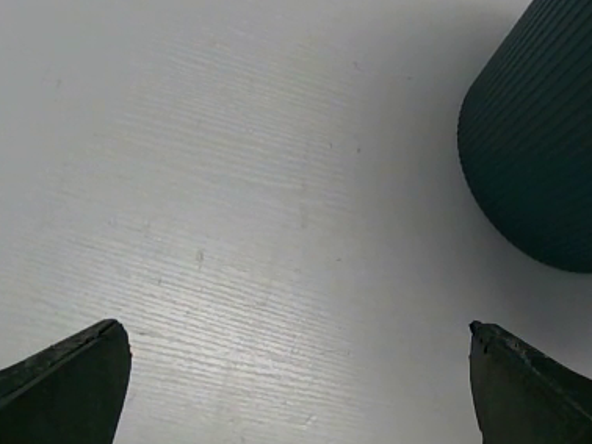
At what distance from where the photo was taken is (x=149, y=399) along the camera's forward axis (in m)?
0.307

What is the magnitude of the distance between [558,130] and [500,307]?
12.0 centimetres

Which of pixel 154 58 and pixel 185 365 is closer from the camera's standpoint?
pixel 185 365

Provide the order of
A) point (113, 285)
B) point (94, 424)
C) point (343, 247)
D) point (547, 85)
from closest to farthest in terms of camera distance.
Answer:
1. point (94, 424)
2. point (547, 85)
3. point (113, 285)
4. point (343, 247)

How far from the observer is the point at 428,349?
1.143 feet

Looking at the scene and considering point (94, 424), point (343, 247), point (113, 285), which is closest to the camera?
point (94, 424)

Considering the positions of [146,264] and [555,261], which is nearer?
[146,264]

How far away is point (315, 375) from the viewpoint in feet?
1.079

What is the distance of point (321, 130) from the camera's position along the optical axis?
15.02 inches

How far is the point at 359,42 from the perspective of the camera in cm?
41.1

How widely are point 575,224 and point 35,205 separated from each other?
287mm

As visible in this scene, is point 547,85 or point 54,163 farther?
point 54,163

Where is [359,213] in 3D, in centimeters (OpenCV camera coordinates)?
(3.8, -0.5, 36.8)

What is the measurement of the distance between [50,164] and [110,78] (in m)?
0.062

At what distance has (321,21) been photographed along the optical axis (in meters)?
0.409

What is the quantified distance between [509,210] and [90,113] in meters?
0.247

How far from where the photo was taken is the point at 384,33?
0.418 metres

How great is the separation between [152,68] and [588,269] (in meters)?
0.292

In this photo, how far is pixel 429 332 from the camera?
0.352 metres

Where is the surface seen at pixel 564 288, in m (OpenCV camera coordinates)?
(0.171, 0.042, 0.383)

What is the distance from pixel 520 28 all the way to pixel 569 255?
133 millimetres

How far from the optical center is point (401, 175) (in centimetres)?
38.4

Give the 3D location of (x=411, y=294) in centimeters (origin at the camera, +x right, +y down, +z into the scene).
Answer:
(6.8, 4.3, 35.8)
